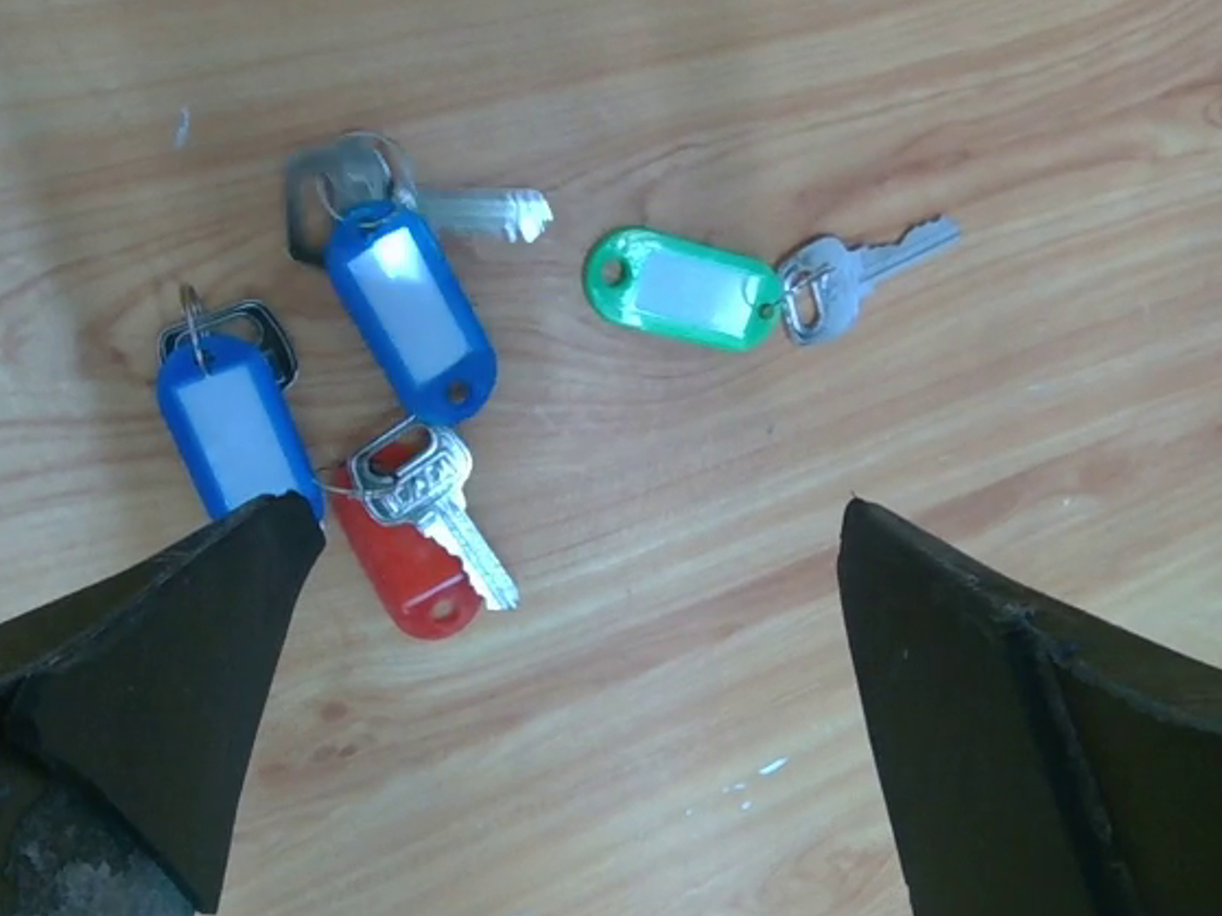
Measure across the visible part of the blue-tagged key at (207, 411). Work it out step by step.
Actual size ≈ 2.2 cm
Edges: (164, 420), (282, 397)
Size in pixels = √((282 − 164)² + (420 − 397)²) = 120 px
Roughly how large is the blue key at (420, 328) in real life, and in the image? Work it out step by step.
Actual size ≈ 4.7 cm
Edges: (354, 206), (468, 416)
Size in pixels = √((468 − 354)² + (416 − 206)²) = 239 px
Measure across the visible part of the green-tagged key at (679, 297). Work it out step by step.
Actual size ≈ 2.1 cm
Edges: (669, 336), (695, 243)
Size in pixels = √((695 − 669)² + (336 − 243)²) = 97 px
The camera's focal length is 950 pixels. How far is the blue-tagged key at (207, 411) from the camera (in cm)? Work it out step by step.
Depth = focal length × actual size ÷ size in pixels = 950 × 2.2 ÷ 120 = 17.4 cm
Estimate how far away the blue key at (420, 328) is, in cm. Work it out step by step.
Depth = focal length × actual size ÷ size in pixels = 950 × 4.7 ÷ 239 = 18.7 cm
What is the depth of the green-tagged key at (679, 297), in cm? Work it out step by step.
Depth = focal length × actual size ÷ size in pixels = 950 × 2.1 ÷ 97 = 20.6 cm
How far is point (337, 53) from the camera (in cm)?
17.9
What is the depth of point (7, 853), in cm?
7.2
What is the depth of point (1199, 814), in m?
0.06
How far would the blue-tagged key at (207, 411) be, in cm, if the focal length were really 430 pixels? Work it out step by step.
Depth = focal length × actual size ÷ size in pixels = 430 × 2.2 ÷ 120 = 7.9 cm
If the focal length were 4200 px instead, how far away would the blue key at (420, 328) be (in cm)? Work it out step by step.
Depth = focal length × actual size ÷ size in pixels = 4200 × 4.7 ÷ 239 = 82.6 cm
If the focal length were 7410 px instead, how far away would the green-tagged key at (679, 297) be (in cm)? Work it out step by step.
Depth = focal length × actual size ÷ size in pixels = 7410 × 2.1 ÷ 97 = 160.4 cm
